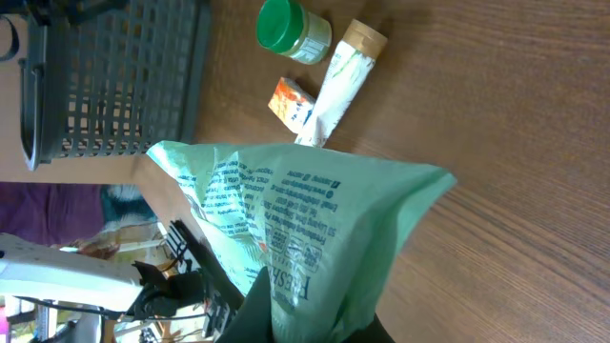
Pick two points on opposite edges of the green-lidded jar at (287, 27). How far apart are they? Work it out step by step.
True size ≈ 10.0 cm
Endpoints: (258, 16), (329, 44)
Apparent size = √((329 - 258)² + (44 - 16)²) = 76 px
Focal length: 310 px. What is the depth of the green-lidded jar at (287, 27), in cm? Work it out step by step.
Distance = focal length × true size / apparent size = 310 × 10.0 / 76 = 40.8 cm
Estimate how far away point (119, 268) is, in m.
0.490
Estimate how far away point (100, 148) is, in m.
0.566
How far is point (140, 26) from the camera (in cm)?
56.6
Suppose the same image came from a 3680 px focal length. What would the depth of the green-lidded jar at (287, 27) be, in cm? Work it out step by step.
Distance = focal length × true size / apparent size = 3680 × 10.0 / 76 = 484.2 cm
